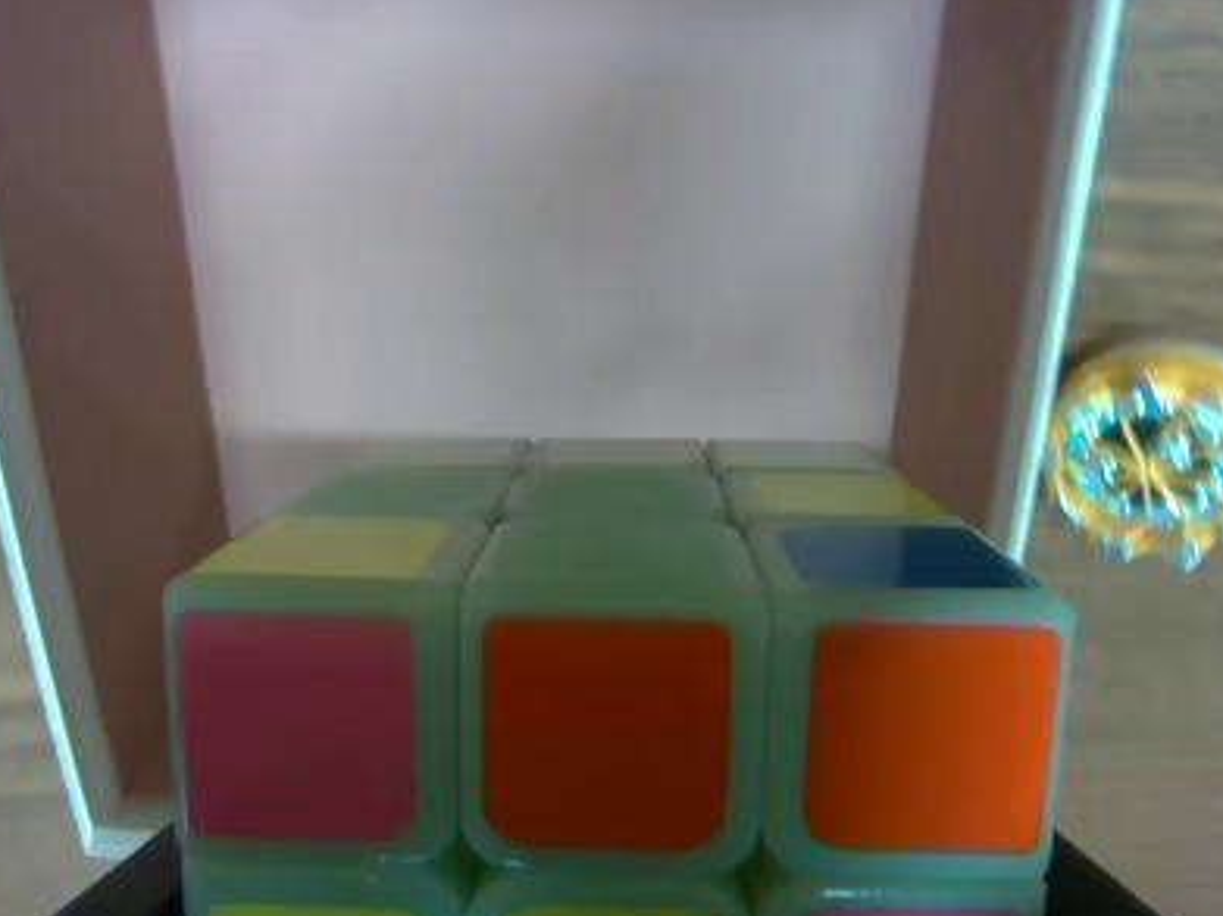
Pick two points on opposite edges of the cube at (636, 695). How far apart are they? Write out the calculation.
True size ≈ 1.8 cm
Edge pixels: (463, 692), (760, 698)
Size in pixels = √((760 − 463)² + (698 − 692)²) = 297 px
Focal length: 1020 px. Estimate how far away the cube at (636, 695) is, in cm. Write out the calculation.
Distance = focal length × true size / size in pixels = 1020 × 1.8 / 297 = 6.2 cm
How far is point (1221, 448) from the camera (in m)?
0.23
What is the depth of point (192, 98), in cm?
24.7
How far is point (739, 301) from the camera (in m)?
0.26
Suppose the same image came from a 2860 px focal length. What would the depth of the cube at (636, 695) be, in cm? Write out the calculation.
Distance = focal length × true size / size in pixels = 2860 × 1.8 / 297 = 17.3 cm
